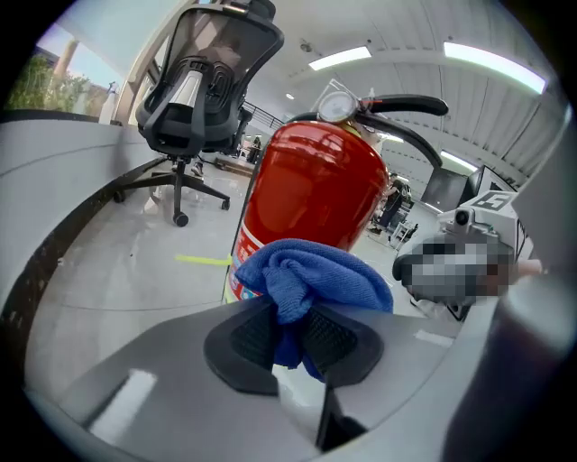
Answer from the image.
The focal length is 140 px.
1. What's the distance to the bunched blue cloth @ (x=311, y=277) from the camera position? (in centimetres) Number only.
8.6
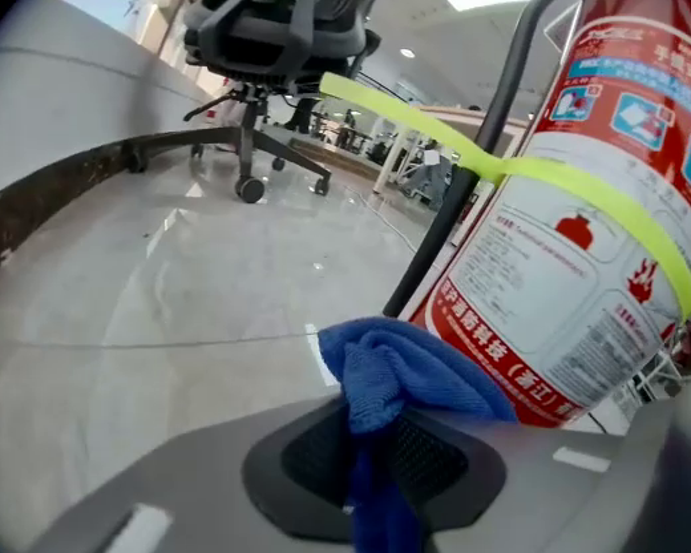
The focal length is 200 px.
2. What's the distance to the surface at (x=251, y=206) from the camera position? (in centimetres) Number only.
44.8
